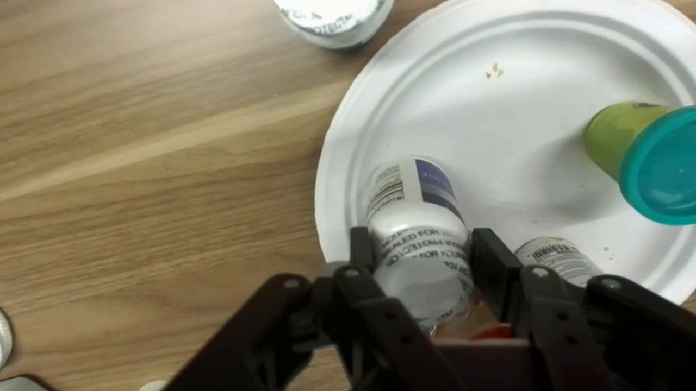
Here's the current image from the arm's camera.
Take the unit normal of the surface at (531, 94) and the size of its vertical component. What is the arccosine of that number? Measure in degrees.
About 1 degree.
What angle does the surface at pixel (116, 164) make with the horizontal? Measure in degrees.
About 0 degrees.
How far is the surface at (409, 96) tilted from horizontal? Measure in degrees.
About 43 degrees.
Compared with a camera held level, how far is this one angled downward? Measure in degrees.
About 71 degrees.
